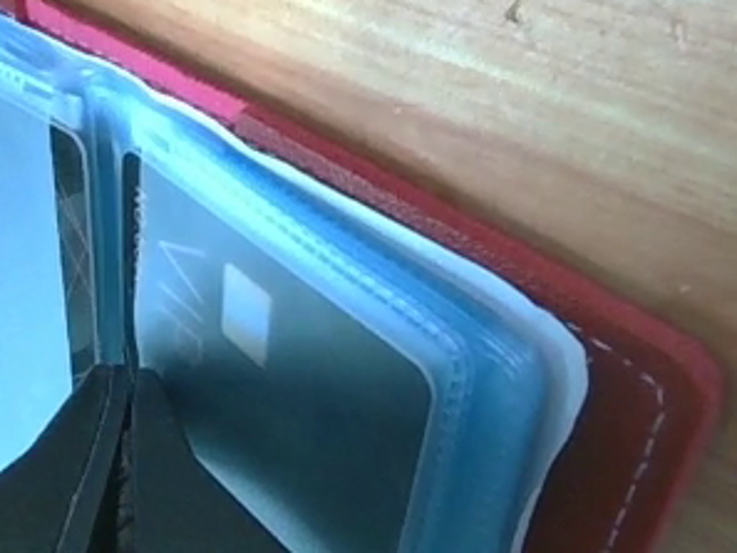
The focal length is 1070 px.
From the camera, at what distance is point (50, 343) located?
0.527 feet

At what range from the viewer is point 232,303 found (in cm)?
12.6

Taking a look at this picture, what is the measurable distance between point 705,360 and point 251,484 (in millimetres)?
60

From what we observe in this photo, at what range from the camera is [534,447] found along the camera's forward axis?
10.5 centimetres

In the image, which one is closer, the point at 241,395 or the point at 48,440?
the point at 48,440

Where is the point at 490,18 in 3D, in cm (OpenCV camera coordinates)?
(1.0, -2.3, 10.0)

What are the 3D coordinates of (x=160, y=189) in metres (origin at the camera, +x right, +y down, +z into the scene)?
(-0.026, -0.011, 0.129)

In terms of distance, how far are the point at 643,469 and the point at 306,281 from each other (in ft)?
0.123

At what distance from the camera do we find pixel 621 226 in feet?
0.326

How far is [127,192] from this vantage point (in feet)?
0.437

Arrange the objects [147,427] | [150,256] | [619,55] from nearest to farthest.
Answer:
[619,55]
[147,427]
[150,256]

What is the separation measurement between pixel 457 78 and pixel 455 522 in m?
0.045

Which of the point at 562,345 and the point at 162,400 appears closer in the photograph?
the point at 562,345

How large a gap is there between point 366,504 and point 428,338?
0.025 metres

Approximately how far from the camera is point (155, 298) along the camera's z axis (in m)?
0.137

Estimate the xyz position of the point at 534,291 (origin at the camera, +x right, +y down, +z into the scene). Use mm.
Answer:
(15, 1, 105)

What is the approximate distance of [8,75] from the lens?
0.139m

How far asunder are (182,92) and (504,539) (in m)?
0.062

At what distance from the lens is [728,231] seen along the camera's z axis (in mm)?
93

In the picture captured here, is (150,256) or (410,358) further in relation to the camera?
(150,256)

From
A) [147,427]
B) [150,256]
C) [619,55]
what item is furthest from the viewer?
[150,256]

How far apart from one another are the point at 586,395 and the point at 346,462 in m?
0.030

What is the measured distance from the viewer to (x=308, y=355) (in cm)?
11.9
